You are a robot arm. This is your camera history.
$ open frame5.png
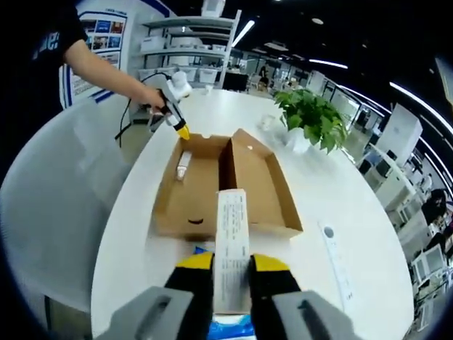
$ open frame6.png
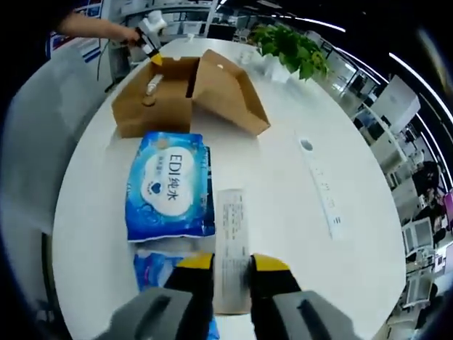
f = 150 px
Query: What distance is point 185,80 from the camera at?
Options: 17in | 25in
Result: 17in
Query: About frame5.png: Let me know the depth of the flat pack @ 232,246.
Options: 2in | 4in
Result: 4in
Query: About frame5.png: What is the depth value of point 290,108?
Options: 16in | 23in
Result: 23in
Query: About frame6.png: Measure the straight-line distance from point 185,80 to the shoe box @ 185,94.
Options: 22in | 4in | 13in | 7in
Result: 4in
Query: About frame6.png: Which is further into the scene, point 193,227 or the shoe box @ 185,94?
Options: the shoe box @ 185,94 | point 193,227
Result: the shoe box @ 185,94
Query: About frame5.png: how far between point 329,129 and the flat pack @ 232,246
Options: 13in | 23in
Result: 23in
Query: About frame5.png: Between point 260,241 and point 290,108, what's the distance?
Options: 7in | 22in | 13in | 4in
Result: 22in
